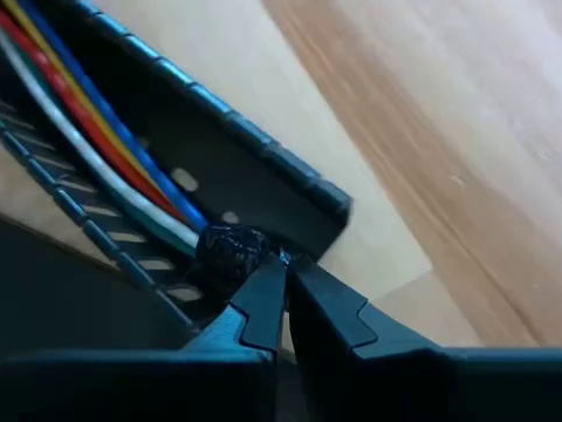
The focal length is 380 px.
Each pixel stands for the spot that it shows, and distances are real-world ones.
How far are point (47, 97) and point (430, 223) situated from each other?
149 mm

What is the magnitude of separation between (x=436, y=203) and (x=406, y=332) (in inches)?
2.86

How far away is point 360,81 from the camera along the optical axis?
137 mm

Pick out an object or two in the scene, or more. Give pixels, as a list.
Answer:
- dark wrapped knot [232,249]

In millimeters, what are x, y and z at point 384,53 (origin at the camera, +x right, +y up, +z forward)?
(37, 57, 138)

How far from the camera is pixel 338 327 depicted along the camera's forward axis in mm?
64

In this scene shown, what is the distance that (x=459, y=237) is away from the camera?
123 mm

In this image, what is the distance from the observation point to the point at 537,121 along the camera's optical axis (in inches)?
4.90

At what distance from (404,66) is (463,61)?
0.02 m

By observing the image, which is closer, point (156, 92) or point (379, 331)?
point (379, 331)

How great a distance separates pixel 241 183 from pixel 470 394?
0.11 metres

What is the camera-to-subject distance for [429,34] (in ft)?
0.45

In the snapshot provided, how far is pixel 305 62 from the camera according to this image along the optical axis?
0.465 feet

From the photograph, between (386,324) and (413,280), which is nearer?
(386,324)

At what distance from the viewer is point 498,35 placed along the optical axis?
132mm

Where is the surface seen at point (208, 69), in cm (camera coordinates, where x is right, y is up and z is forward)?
(-2.8, 5.6, 14.7)

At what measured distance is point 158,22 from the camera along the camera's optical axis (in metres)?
0.15

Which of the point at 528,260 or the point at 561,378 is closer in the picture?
the point at 561,378
